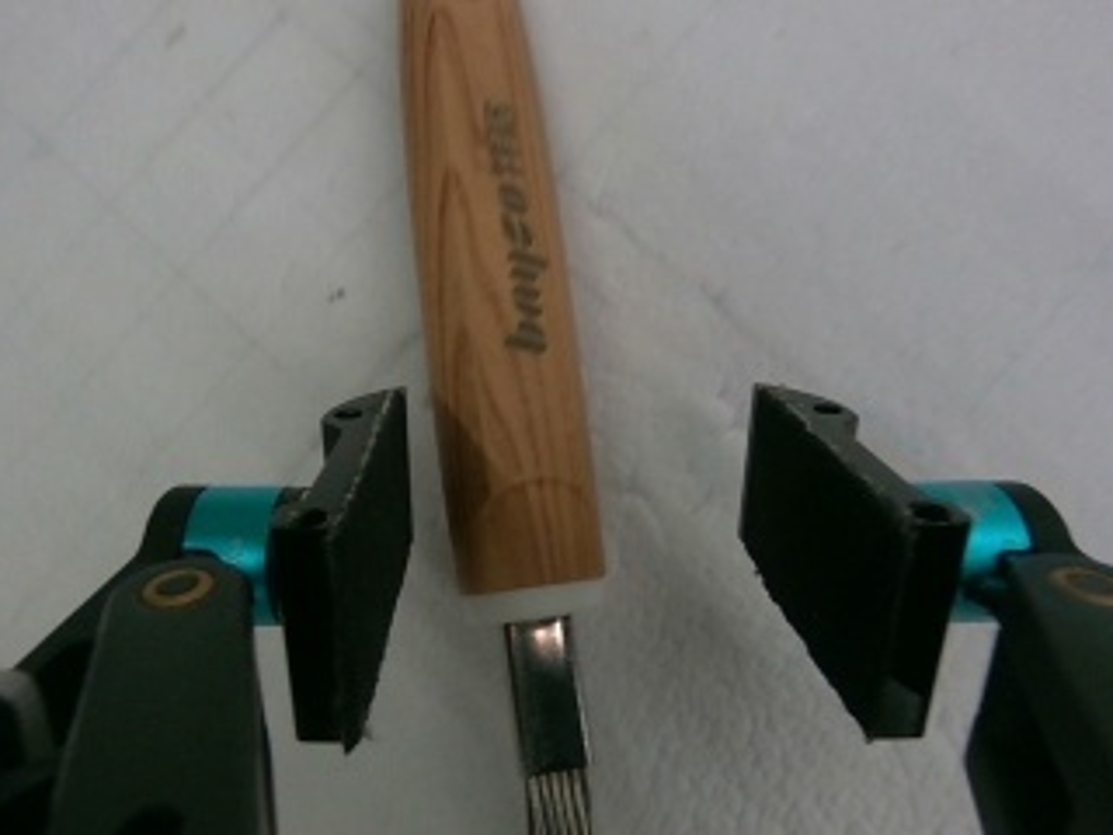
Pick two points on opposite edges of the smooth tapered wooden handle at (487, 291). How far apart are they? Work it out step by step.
Real span ≈ 2.1 cm
Opposite edges: (421, 300), (566, 282)
Span in the image = √((566 − 421)² + (300 − 282)²) = 146 px
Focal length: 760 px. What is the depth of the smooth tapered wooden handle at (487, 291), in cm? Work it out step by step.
Depth = focal length × real span ÷ span in the image = 760 × 2.1 ÷ 146 = 10.9 cm
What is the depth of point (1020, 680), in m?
0.060
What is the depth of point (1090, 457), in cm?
10.6
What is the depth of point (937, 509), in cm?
6.7
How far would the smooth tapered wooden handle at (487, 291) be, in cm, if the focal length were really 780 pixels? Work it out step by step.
Depth = focal length × real span ÷ span in the image = 780 × 2.1 ÷ 146 = 11.2 cm
